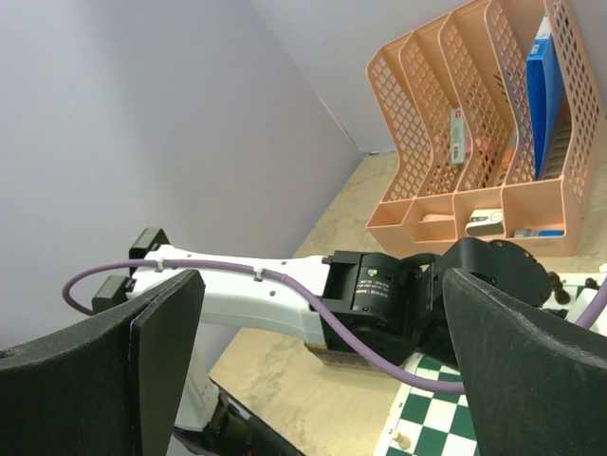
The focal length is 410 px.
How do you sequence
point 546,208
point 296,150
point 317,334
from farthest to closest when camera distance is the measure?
point 296,150 → point 546,208 → point 317,334

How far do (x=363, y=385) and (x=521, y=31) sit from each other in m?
0.61

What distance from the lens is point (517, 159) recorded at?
24.51 inches

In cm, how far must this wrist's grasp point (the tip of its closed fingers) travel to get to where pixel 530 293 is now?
18.7

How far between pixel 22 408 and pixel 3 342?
2.791 feet

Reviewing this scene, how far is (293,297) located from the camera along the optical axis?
1.085 feet

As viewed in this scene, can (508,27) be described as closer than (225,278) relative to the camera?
No

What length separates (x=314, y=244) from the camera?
1017mm

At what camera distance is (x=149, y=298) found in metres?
0.11

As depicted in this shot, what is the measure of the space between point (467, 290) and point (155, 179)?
0.85 m

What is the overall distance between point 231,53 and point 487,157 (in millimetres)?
625

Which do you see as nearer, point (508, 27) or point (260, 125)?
point (508, 27)

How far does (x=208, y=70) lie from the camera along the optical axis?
3.105 ft

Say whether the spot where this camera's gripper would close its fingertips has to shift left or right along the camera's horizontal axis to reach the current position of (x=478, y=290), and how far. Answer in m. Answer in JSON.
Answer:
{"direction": "right", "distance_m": 0.043}

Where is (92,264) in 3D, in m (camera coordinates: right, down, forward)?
(-0.410, 0.071, 0.819)

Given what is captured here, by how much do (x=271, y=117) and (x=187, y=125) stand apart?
21.9 centimetres

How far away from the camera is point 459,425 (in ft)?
1.58

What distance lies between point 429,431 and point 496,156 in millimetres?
496

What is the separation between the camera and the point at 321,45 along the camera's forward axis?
973 millimetres

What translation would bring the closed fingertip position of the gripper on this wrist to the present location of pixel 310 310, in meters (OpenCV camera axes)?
(-0.001, 0.046, 0.171)

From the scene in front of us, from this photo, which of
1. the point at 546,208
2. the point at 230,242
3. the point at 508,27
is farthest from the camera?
the point at 230,242

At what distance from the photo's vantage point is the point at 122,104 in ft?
2.78

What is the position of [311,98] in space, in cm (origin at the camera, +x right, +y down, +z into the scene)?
(2.2, -34.6, 110.7)

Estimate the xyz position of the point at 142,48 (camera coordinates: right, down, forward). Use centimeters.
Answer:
(-33.0, -36.8, 86.7)

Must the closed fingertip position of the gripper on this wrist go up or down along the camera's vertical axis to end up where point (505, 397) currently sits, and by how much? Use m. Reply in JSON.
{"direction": "down", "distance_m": 0.023}

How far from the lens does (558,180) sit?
53.1 centimetres
